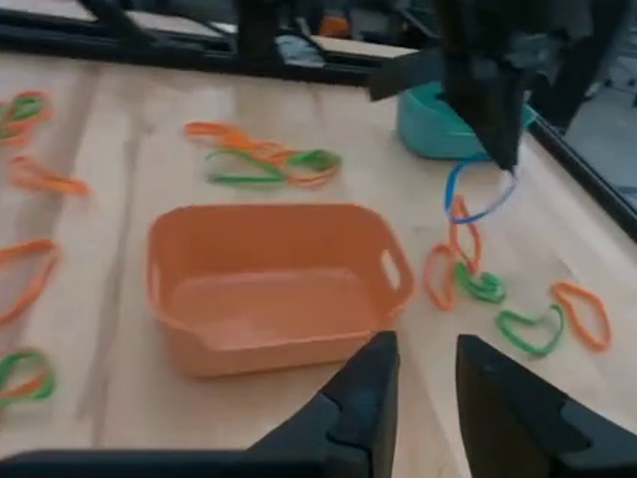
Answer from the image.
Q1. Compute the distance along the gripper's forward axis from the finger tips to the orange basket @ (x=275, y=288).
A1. Approx. 22.3 centimetres.

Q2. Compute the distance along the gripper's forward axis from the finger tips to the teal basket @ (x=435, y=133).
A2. Approx. 44.4 centimetres.

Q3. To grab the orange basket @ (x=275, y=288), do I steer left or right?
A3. Pretty sure it's left.

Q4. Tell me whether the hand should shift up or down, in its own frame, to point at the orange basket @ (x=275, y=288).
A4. The gripper should go down.

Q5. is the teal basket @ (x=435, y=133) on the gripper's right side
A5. yes

